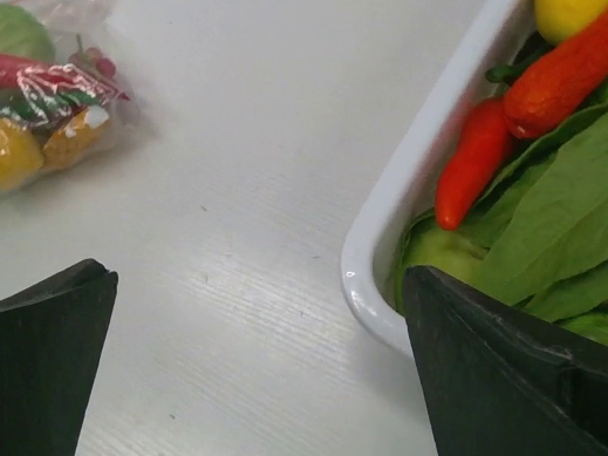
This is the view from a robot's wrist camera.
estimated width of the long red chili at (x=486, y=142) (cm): 3
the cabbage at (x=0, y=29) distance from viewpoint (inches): 18
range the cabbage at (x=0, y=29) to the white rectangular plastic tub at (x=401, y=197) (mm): 402
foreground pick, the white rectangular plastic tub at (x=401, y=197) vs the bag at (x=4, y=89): white rectangular plastic tub
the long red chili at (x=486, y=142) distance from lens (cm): 30
